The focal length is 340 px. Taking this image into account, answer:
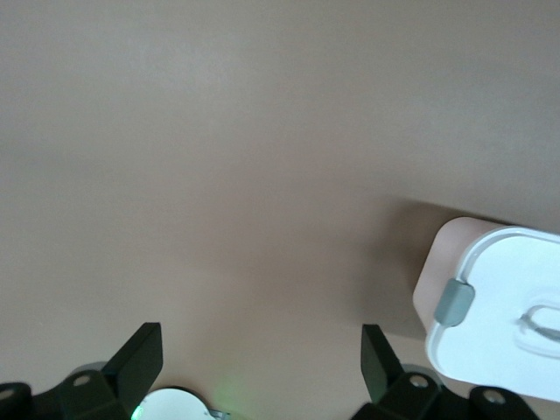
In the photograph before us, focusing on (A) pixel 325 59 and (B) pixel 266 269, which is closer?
(A) pixel 325 59

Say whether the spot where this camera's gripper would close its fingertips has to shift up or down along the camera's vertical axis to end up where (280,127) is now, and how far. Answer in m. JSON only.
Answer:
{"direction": "up", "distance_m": 0.199}

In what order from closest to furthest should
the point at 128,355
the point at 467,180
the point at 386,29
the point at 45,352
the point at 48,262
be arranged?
the point at 128,355, the point at 386,29, the point at 467,180, the point at 48,262, the point at 45,352

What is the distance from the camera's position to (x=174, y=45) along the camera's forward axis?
504mm

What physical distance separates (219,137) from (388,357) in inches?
18.79

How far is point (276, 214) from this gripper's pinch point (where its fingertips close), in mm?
417

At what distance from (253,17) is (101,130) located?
0.296 metres

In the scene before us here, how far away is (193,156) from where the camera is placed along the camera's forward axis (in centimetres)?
55.0

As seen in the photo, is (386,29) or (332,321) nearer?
(386,29)

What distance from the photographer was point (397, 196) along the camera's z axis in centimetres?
56.6

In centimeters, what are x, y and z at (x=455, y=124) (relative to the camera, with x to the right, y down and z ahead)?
(27.3, -14.1, 53.3)

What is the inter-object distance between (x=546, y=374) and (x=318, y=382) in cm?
37.7

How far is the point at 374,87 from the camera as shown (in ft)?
1.701

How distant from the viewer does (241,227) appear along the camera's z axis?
58.3cm

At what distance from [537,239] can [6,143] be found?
0.793 metres

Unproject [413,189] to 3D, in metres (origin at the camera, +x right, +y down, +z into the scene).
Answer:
(0.217, -0.040, 0.562)

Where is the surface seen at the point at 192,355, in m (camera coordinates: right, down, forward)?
(-0.175, 0.276, 0.658)

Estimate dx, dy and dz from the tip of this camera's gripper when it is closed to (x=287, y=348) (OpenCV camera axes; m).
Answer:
(0.019, 0.197, 0.486)

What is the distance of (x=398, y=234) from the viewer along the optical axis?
584 mm

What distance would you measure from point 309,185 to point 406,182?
16.1 cm

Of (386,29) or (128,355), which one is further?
(386,29)

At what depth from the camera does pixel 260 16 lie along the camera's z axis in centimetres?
49.3

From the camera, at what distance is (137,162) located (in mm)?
554

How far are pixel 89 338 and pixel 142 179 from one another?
339mm

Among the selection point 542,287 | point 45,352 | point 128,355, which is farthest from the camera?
point 45,352

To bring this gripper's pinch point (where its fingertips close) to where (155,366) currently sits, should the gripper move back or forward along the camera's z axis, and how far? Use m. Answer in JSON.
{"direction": "back", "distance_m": 0.020}

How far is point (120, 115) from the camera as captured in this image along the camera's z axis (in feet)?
1.749
